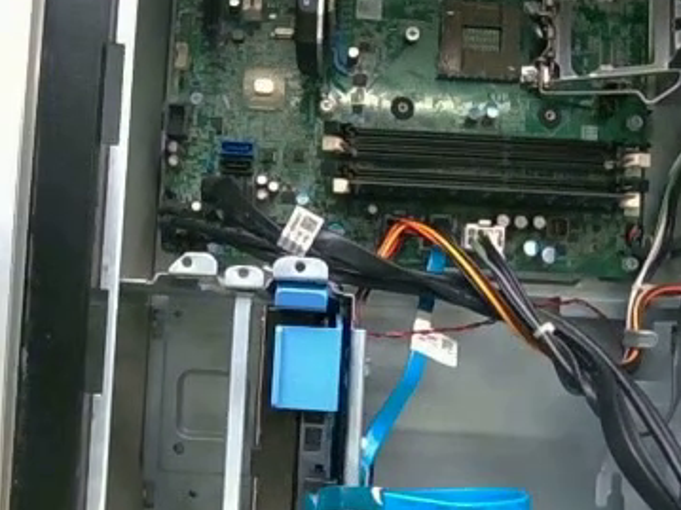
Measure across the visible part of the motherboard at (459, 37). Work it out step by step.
Real size ≈ 24.4 cm
Edges: (175, 15), (670, 55)
Apparent size = √((670 - 175)² + (55 - 15)²) = 497 px
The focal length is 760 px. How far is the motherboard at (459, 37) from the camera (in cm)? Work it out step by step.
Depth = focal length × real size / apparent size = 760 × 24.4 / 497 = 37.3 cm
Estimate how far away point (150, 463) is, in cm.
38.9
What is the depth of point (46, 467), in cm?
22.0
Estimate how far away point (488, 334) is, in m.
0.395
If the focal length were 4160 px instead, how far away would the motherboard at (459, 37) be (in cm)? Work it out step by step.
Depth = focal length × real size / apparent size = 4160 × 24.4 / 497 = 204.2 cm
